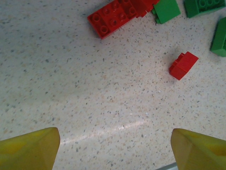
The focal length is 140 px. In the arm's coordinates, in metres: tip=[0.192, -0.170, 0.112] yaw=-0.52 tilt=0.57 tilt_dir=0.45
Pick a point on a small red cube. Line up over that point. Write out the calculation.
Small red cube: pixel (183, 65)
Going straight down, the gripper lands at: (90, 108)
Gap right in the image ≈ 0.130 m
Gap up in the image ≈ 0.062 m
Image right, in the arm's axes = (cos(yaw), sin(yaw)) = (cos(-0.52), sin(-0.52)) = (0.868, -0.497)
Image up, in the arm's axes = (-sin(yaw), cos(yaw)) = (0.497, 0.868)
Move = gap right * image right + gap up * image up = 0.130 * (0.868, -0.497) + 0.062 * (0.497, 0.868) = (0.144, -0.011) m
New position = tip + move = (0.192, -0.170) + (0.144, -0.011) = (0.336, -0.181) m
Length of the move = sqrt(0.144^2 + (-0.011)^2) = 0.144 m
Lined up to begin with (within 0.02 m)? 0.144 >= 0.02, so no
